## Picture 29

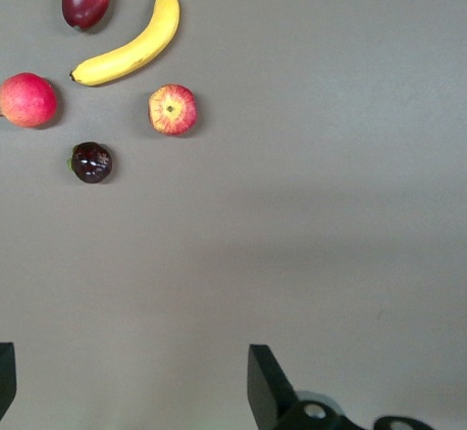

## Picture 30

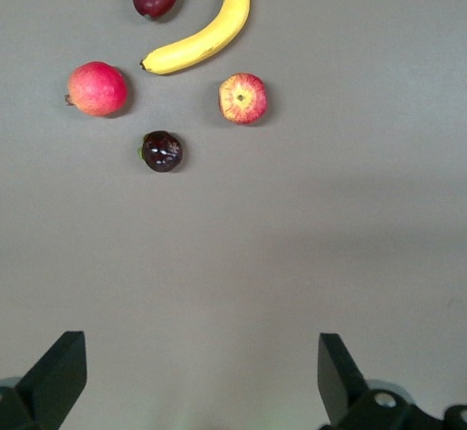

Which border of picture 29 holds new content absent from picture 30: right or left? Right
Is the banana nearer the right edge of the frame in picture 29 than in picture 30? No
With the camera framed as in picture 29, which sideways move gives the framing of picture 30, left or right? Left
